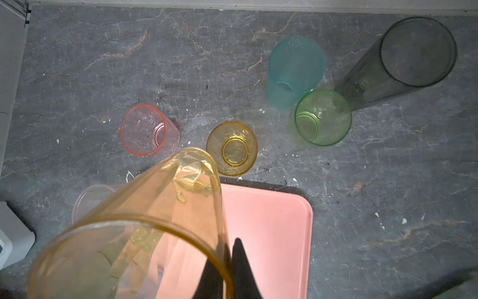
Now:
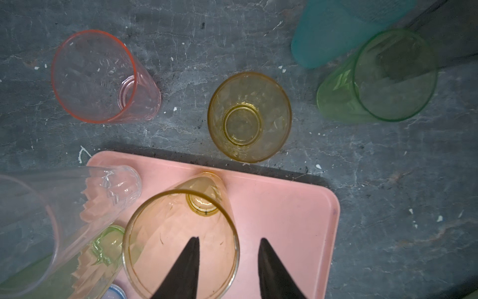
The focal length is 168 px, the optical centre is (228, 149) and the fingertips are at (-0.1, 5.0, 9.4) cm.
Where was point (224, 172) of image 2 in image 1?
[224, 185]
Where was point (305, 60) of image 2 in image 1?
[275, 105]
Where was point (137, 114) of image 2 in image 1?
[164, 148]
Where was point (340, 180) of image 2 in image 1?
[313, 190]
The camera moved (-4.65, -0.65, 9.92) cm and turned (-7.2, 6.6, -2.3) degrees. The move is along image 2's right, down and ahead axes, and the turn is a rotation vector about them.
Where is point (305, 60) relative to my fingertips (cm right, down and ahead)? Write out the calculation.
In image 1: (275, 105)
Lens distortion: small
Without the rotation = (275, 105) rotated by (7.2, -6.6, 2.3) degrees = (258, 85)
Shift in x = 258 - 305 = -47 px
Pixels from centre = 258 - 228 = 30 px
Depth = (focal length * move right - pixels from centre * move ahead) / shift = (168 * (-4.65) - 30 * 9.92) / (-47) = (-781.2 - 297.6) / (-47) = -1078.8 / (-47) = 23.0 cm
Right of the camera ≈ 10.5 cm
Down from the camera ≈ -11.4 cm
Offset = (right, down, depth) - fingertips = (10.5, -11.4, 23.0) - (-0.1, 5.0, 9.4) = (10.6, -16.4, 13.6) cm
Between the fingers? no
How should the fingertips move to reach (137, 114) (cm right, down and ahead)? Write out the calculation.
In image 1: (164, 148)
Lens distortion: small
Without the rotation = (164, 148) rotated by (7.2, -6.6, 2.3) degrees = (140, 123)
Shift in y = 123 - 114 = 9 px, too small to triangulate
Depth ≈ 19.5 cm
Right of the camera ≈ -10.6 cm
Down from the camera ≈ -3.9 cm
Offset = (right, down, depth) - fingertips = (-10.6, -3.9, 19.5) - (-0.1, 5.0, 9.4) = (-10.5, -8.9, 10.1) cm
Between the fingers? no
